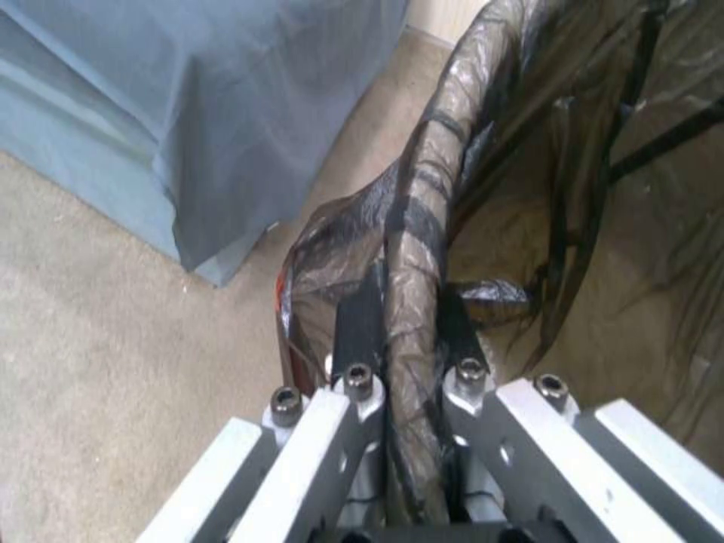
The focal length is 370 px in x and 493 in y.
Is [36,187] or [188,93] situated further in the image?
[36,187]

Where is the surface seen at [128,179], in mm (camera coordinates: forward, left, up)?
(449, 287, 89)

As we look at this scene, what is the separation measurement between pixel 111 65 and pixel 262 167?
0.132 meters

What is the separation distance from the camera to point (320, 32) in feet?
1.311

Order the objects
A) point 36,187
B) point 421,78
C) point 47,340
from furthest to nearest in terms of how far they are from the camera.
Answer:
point 421,78 → point 36,187 → point 47,340

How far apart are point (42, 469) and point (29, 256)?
0.795ft

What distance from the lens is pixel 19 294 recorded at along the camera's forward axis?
47.0cm

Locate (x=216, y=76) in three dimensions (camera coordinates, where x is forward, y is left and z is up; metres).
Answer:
(0.278, 0.110, 0.113)

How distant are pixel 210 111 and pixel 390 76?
66.6 cm

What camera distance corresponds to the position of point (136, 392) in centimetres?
43.3

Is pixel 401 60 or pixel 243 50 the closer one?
pixel 243 50

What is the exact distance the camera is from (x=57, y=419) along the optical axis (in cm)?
40.5

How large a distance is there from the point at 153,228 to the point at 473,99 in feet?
1.595

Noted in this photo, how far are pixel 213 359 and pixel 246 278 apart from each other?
108mm

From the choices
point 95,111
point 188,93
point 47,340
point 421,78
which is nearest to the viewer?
point 188,93

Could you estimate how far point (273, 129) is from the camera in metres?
0.354

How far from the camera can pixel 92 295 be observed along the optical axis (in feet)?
1.588

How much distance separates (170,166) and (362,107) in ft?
1.862

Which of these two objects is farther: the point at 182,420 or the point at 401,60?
the point at 401,60

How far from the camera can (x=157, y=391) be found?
43.7 centimetres

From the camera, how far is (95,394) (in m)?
0.423

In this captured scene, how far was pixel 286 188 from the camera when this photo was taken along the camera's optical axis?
0.407 m

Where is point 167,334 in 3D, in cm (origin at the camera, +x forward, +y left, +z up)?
(47.5, 25.3, -5.7)
